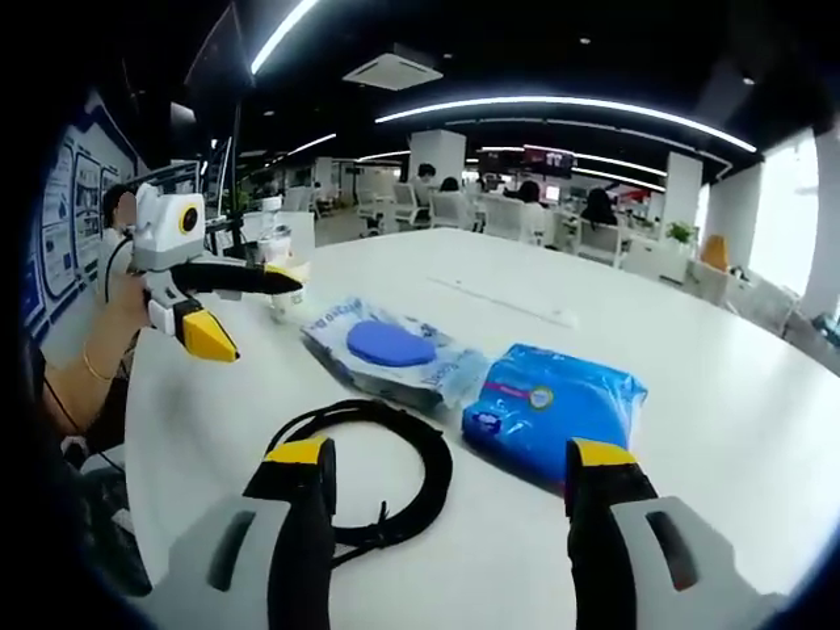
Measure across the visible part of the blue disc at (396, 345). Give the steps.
True size ≈ 10.1 cm
Edge pixels: (347, 338), (435, 352)
Size in the image = √((435 − 347)² + (352 − 338)²) = 89 px
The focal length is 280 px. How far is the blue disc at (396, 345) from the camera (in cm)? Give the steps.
Depth = focal length × true size ÷ size in the image = 280 × 10.1 ÷ 89 = 31.8 cm
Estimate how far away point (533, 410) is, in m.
0.19
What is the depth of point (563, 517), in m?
0.14
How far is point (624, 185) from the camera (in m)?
4.33
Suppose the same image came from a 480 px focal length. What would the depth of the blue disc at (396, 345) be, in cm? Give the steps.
Depth = focal length × true size ÷ size in the image = 480 × 10.1 ÷ 89 = 54.5 cm
